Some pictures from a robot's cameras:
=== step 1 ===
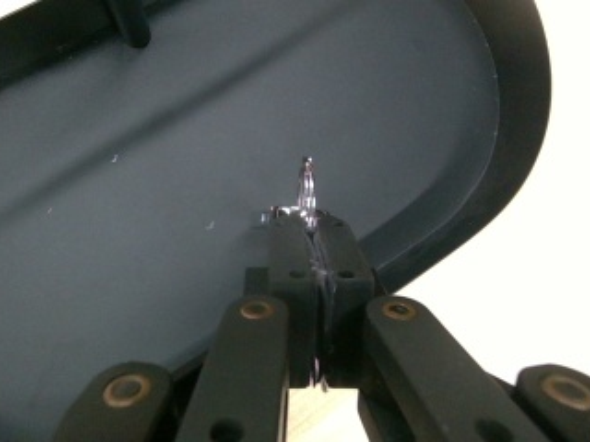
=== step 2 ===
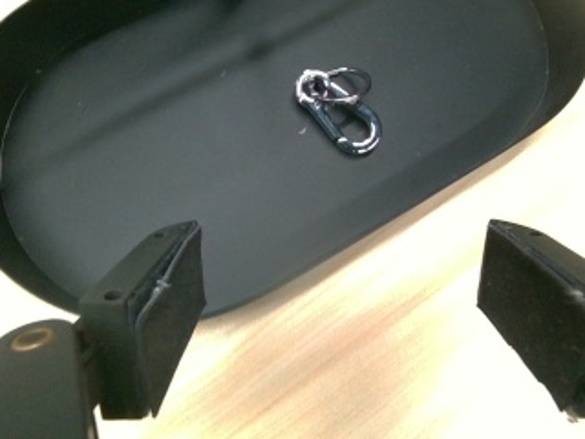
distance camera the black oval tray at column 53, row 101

18.3 cm.

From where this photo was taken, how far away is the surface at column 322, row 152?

19.1 cm.

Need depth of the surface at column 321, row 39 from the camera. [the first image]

18.2 cm.

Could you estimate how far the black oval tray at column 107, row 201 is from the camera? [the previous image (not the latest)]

15.8 cm.

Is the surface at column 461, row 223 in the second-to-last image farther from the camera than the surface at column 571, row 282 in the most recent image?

Yep.

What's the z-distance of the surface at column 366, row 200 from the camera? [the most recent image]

18.8 cm.

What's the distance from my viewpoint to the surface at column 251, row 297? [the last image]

17.0 cm.

